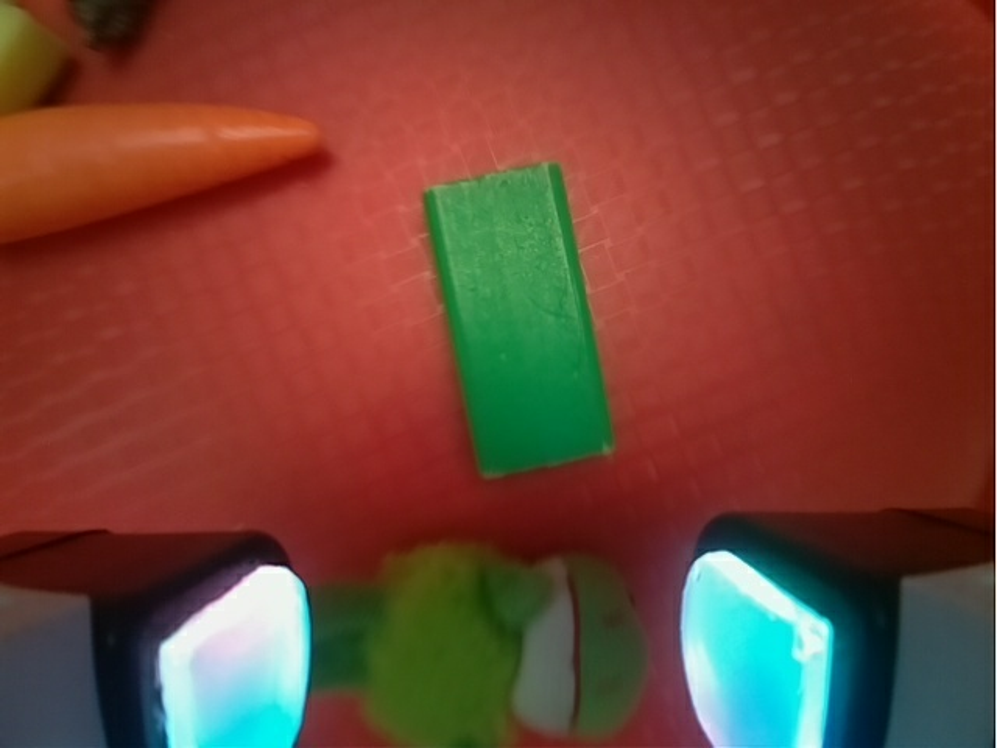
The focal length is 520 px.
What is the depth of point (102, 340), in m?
0.121
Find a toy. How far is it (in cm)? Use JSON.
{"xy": [499, 647], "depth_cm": 9.3}
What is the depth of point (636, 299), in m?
0.117
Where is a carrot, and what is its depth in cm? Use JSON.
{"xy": [139, 158], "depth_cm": 10.2}
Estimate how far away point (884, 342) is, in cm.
11.6
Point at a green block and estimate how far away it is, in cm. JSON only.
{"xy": [514, 318], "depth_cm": 10.5}
